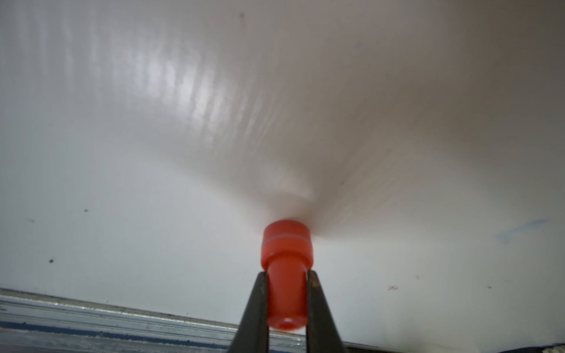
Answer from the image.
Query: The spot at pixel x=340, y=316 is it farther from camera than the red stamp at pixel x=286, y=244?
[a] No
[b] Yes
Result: b
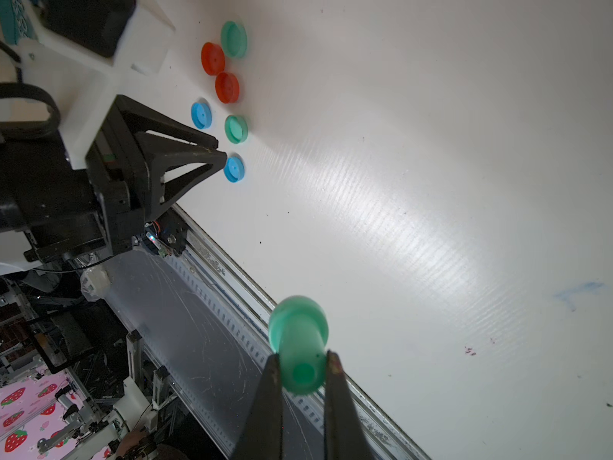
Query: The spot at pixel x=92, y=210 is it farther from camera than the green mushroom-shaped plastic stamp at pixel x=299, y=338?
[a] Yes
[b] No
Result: a
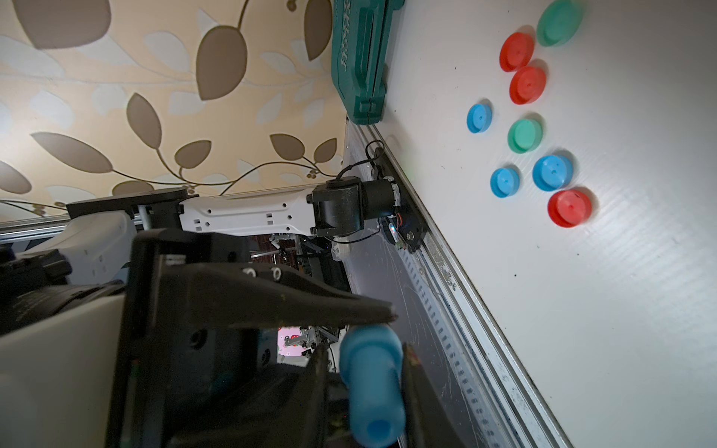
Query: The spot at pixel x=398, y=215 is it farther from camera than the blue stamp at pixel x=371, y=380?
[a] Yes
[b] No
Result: a
